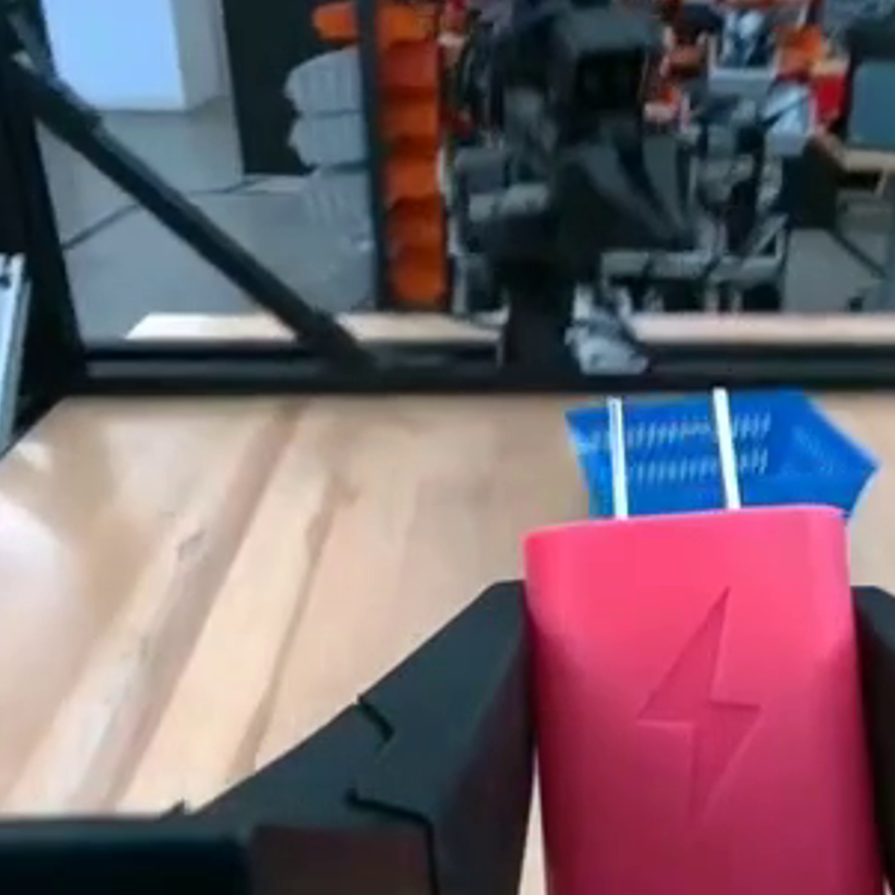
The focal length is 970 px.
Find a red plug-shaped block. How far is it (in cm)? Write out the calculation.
Location: (700, 724)
Edges: (541, 734), (864, 710)
Size in the image = √((864 - 541)² + (734 - 710)²) = 324 px
Physical size ≈ 3.1 cm
Depth = focal length · physical size / size in the image = 970 · 3.1 / 324 = 9.3 cm
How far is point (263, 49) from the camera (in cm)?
418.8
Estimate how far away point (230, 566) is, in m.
0.54
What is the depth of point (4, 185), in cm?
66.2
